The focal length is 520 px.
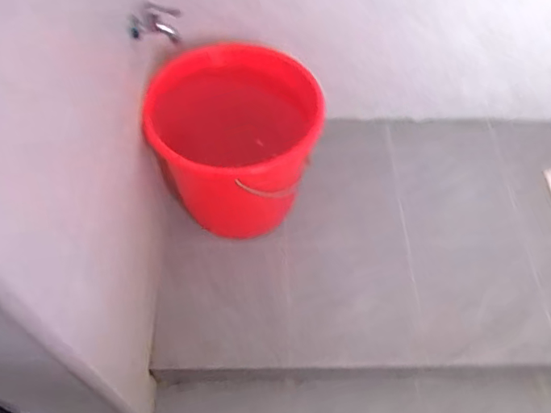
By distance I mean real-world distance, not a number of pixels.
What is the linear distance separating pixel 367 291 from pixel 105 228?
0.639 metres

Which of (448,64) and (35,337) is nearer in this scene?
(35,337)

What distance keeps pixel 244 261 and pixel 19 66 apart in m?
0.792

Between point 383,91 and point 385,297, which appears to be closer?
point 385,297

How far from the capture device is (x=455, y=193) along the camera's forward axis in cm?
134.9

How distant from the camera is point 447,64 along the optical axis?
4.644ft

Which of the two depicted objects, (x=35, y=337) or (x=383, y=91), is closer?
(x=35, y=337)

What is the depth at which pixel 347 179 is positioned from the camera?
130.3cm

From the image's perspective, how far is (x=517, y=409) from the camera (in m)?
1.231

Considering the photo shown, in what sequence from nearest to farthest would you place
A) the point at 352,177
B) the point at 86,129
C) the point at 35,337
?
the point at 35,337
the point at 86,129
the point at 352,177

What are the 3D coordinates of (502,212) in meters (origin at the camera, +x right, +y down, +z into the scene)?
(0.612, 0.017, 1.386)

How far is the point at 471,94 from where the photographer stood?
1.466 m

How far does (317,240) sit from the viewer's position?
127.1cm

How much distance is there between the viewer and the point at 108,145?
807 millimetres

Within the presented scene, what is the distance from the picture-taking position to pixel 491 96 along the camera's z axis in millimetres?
1469

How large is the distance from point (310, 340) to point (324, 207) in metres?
0.326

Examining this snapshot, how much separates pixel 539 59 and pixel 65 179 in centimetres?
126.2

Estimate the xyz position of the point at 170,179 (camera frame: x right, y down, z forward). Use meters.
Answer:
(-0.234, -0.060, 1.165)

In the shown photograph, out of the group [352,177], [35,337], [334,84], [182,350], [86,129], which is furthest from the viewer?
[334,84]

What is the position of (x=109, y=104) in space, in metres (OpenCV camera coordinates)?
(-0.258, -0.158, 0.813)

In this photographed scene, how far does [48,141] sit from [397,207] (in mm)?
876

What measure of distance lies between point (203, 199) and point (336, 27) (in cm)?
57.3

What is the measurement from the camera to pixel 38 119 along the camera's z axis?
59.0 centimetres
